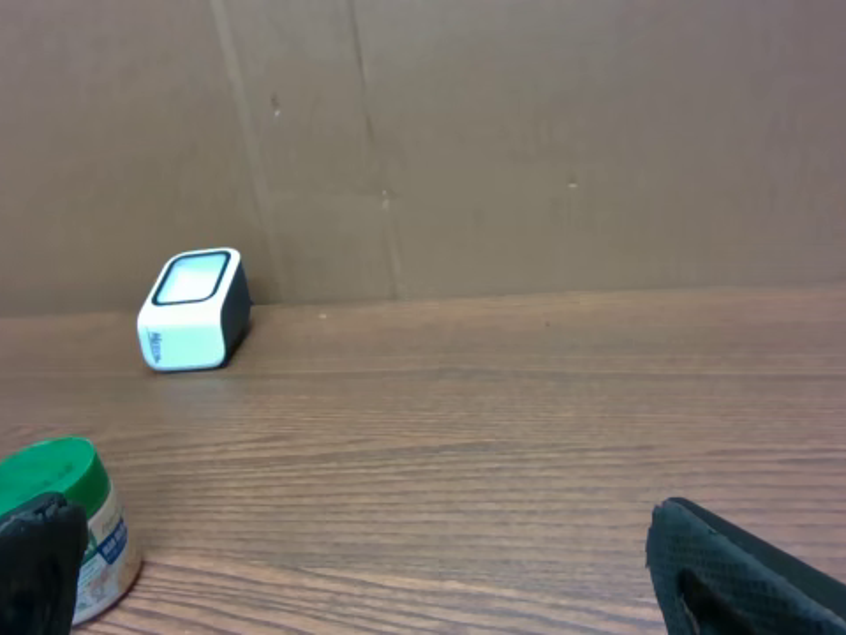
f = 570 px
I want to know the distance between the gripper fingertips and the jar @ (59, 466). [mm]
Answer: Approximately 282 millimeters.
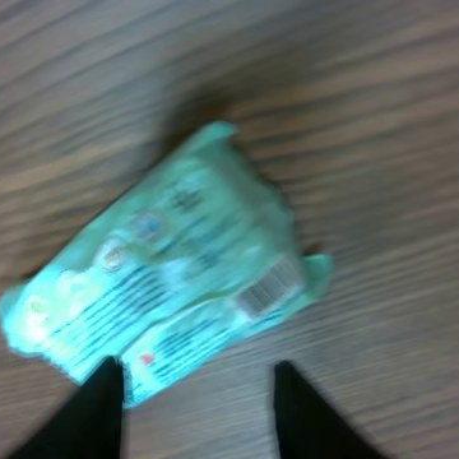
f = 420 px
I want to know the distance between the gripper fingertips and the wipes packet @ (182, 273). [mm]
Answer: Approximately 50 millimeters.
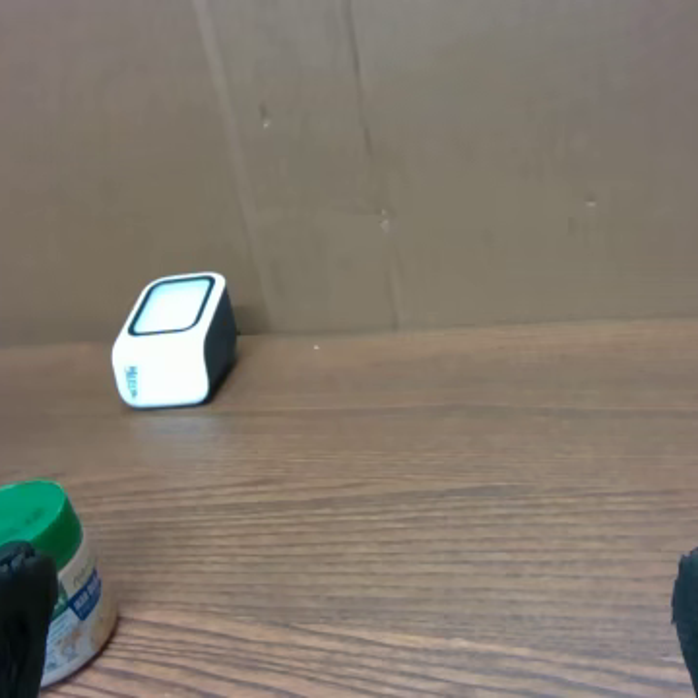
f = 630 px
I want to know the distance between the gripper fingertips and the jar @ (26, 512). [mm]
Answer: Approximately 282 millimeters.
